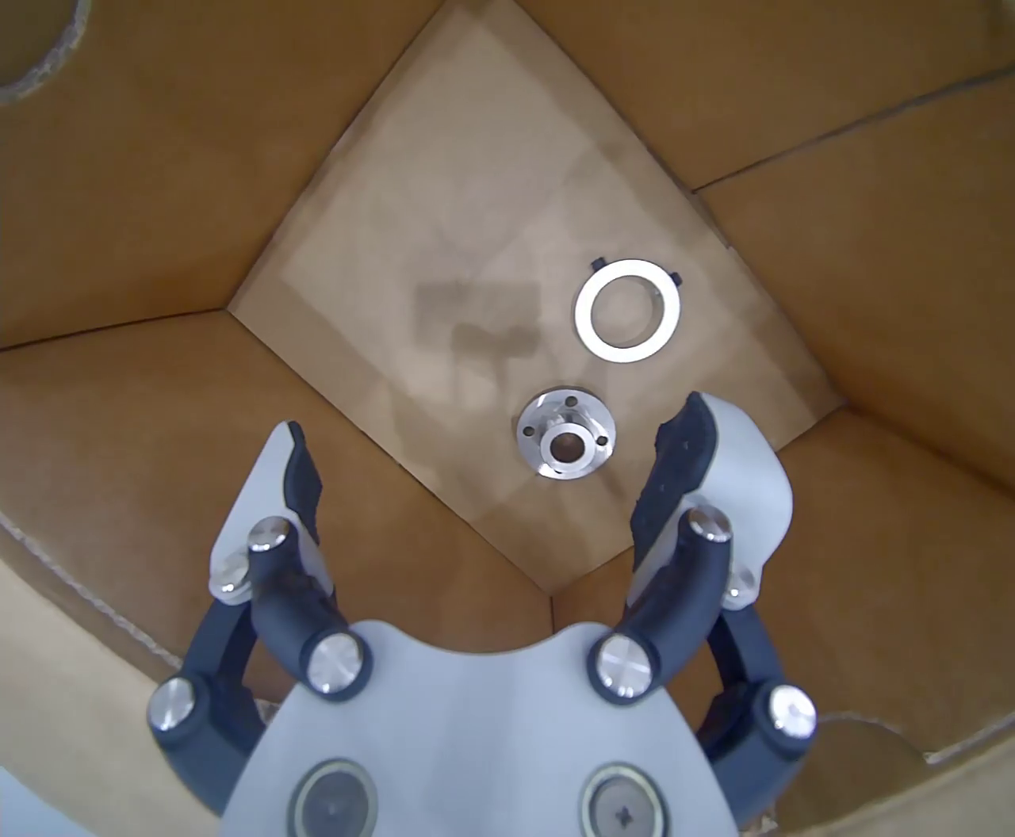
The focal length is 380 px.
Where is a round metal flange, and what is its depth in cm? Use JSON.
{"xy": [653, 274], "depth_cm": 17.9}
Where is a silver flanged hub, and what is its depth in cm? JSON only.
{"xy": [565, 431], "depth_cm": 20.6}
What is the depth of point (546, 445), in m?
0.211
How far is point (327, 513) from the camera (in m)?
0.176
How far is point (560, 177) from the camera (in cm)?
17.7
